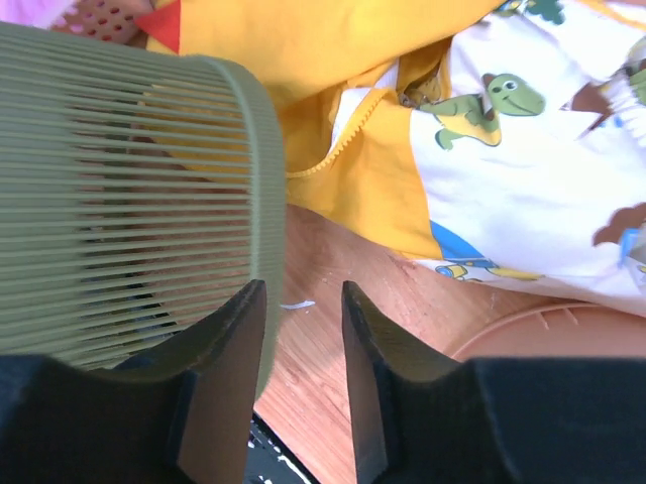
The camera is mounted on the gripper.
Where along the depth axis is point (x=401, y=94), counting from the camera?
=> Close to 10.2 in.
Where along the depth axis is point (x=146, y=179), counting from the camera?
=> Close to 7.3 in.
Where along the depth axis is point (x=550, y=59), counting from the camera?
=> Close to 7.7 in.
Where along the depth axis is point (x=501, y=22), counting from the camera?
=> Close to 8.3 in.
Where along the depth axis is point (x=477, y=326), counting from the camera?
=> Close to 11.9 in.
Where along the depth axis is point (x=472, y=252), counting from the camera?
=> Close to 8.9 in.
